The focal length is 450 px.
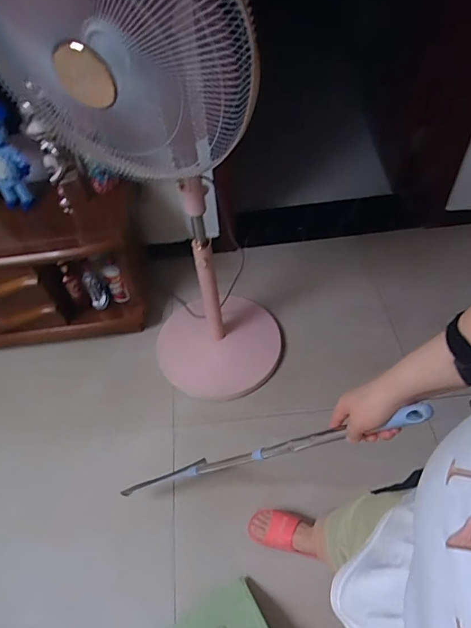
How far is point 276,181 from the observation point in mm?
2093

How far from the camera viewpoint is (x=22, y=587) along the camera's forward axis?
1.23 meters

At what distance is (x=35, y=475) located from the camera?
1.43 metres

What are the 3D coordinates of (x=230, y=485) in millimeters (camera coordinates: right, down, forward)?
(-16, 507, 1281)

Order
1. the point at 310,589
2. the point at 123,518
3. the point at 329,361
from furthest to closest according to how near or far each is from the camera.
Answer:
the point at 329,361 > the point at 123,518 > the point at 310,589

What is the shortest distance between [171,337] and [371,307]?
0.77 meters

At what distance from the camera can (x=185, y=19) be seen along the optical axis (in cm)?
62.1

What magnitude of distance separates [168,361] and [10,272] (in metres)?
0.59

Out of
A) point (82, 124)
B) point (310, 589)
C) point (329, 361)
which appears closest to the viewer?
point (82, 124)

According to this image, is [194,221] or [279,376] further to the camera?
[279,376]

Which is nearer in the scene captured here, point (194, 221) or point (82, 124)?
point (82, 124)

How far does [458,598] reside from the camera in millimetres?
219

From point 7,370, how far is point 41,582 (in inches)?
29.04

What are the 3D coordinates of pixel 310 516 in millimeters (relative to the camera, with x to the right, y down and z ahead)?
(212, 580, 1241)

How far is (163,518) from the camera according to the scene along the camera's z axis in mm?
1364

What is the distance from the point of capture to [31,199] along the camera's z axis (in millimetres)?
1531

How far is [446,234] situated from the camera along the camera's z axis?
6.112ft

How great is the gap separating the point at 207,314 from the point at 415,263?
3.077 ft

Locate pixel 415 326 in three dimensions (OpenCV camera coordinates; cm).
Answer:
(75.8, 6.3, 190.7)

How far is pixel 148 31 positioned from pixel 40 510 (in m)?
1.34

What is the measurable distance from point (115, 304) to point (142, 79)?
100.6 centimetres

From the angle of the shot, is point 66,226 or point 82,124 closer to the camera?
point 82,124

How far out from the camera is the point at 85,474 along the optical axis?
1.43 meters
